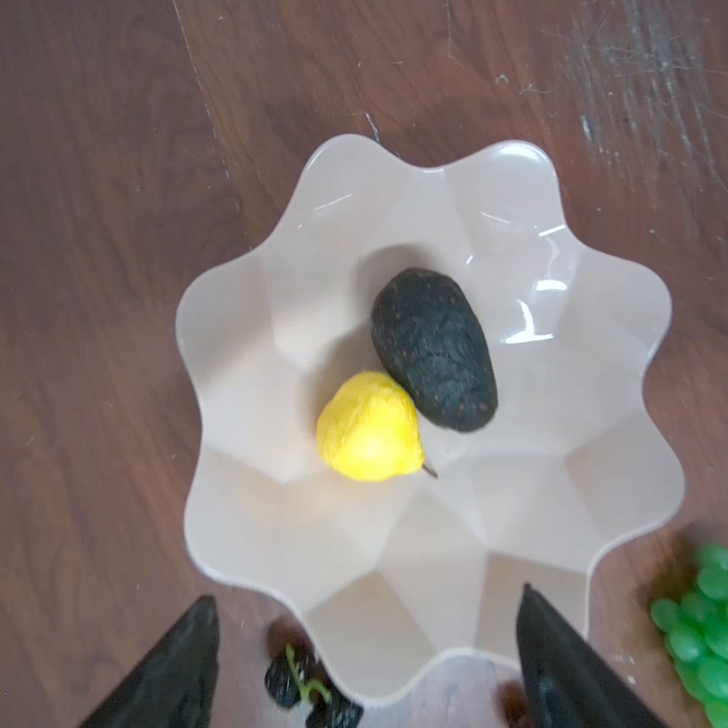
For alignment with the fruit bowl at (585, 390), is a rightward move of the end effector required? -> yes
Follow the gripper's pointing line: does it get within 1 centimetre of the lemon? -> no
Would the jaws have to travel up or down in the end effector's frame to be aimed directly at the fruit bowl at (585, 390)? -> down
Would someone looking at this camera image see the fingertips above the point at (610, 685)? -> yes
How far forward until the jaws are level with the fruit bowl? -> 15 centimetres
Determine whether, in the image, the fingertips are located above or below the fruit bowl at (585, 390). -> below
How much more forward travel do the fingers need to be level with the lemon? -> 11 centimetres
